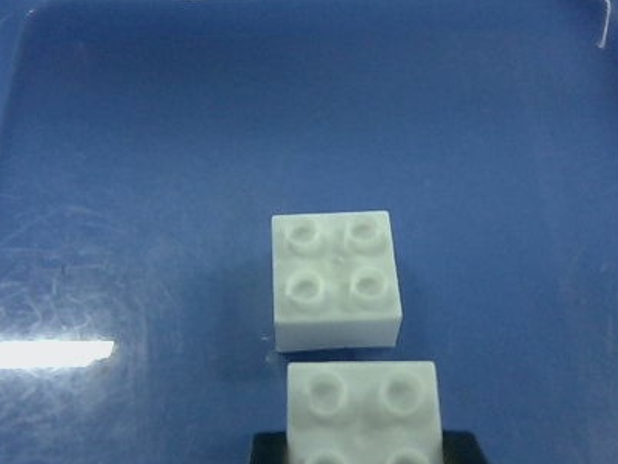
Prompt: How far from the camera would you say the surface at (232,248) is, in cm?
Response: 21.2

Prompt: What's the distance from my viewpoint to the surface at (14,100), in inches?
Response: 9.5

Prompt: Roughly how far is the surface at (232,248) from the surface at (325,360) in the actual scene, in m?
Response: 0.044

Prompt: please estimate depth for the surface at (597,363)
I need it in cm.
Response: 19.3

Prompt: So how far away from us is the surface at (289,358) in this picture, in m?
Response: 0.194

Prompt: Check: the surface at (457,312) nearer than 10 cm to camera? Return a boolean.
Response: False

